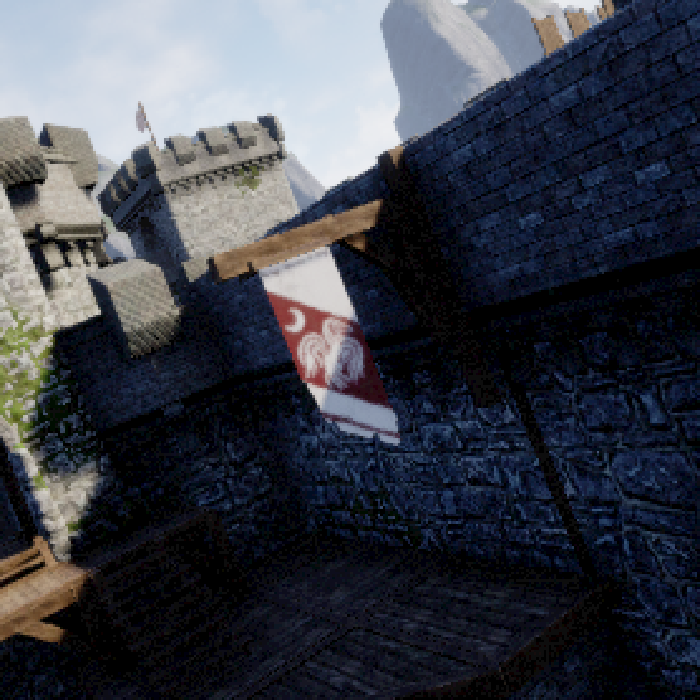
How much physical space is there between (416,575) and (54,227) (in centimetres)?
1511

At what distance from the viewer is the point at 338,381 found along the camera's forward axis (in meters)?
10.4

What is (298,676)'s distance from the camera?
42.9 feet

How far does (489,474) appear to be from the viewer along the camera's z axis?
44.7ft

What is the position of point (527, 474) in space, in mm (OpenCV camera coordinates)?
(2773, 1914, 12825)

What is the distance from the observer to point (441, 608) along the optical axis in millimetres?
13388

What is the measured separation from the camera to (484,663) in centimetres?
1113

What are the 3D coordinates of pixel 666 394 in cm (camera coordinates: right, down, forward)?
(392, 52, 1014)

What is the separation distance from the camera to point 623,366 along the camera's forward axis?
10.3 metres

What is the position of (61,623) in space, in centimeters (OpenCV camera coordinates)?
(-619, 580, 1752)

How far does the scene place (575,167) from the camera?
368 inches

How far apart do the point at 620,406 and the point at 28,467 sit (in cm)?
1329

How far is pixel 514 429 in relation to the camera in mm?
12666

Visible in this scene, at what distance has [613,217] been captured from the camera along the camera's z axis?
9.18 metres

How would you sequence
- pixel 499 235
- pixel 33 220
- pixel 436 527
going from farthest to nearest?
pixel 33 220
pixel 436 527
pixel 499 235

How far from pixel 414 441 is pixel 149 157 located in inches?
1725

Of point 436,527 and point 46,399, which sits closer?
point 436,527

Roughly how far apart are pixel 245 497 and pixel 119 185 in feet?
142

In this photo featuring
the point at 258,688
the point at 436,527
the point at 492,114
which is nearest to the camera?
the point at 492,114

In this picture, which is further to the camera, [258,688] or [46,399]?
[46,399]

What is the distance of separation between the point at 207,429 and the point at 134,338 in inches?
117

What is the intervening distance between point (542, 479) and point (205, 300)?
9.92 metres

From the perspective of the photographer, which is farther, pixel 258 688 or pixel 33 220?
pixel 33 220
